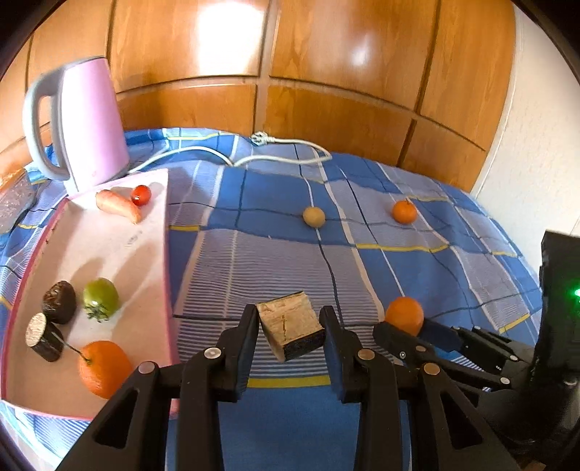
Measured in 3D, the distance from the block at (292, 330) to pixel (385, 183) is 41.1 cm.
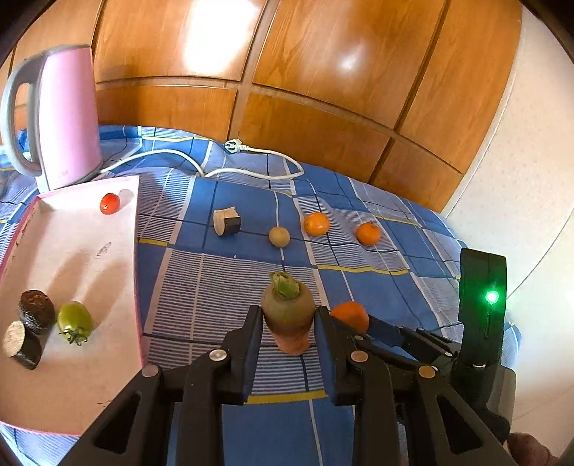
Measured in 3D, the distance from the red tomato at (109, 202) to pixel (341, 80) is 49.3 cm.
